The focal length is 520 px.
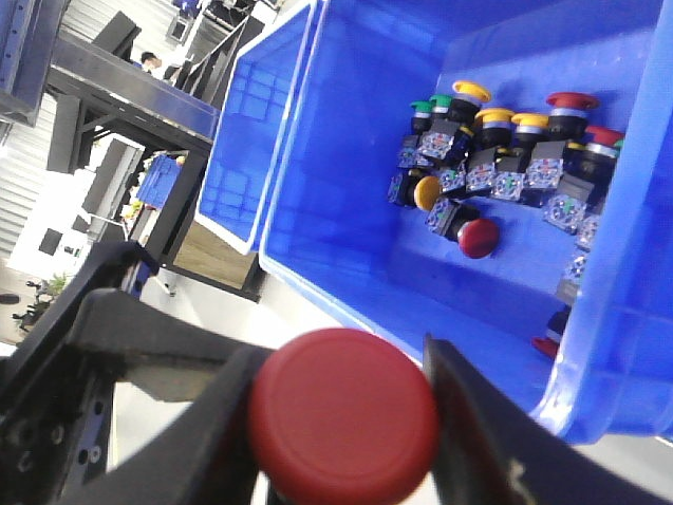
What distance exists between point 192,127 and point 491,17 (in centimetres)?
63.0

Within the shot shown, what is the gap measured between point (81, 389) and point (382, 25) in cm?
53.3

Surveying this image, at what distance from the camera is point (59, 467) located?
0.16 m

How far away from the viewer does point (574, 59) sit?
448 millimetres

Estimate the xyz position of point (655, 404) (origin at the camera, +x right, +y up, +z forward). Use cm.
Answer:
(13.5, -6.4, 22.4)

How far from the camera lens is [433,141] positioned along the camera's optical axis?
0.50 m

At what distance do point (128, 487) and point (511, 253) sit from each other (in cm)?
43.6

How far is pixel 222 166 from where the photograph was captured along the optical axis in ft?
3.23

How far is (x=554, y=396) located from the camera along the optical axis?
20.7cm

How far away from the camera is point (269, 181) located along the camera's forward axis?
611 mm

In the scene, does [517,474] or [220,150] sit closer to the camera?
[517,474]

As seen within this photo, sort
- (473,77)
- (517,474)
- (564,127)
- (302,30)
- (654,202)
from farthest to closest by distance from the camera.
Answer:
1. (302,30)
2. (473,77)
3. (564,127)
4. (654,202)
5. (517,474)

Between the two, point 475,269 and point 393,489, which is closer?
point 393,489

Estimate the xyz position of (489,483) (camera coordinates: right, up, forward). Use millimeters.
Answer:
(21, -32, 74)

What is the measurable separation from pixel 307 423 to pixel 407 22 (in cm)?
57.8

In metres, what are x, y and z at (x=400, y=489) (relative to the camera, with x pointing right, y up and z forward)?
(0.011, -0.042, 0.094)

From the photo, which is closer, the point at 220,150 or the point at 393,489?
the point at 393,489

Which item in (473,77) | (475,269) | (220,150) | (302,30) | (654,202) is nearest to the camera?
(654,202)

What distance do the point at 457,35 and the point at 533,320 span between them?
349mm

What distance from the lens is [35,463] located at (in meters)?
0.15

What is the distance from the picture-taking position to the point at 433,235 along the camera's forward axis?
1.854ft

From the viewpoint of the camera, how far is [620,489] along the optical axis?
63mm

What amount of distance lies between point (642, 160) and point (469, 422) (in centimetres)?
15.8
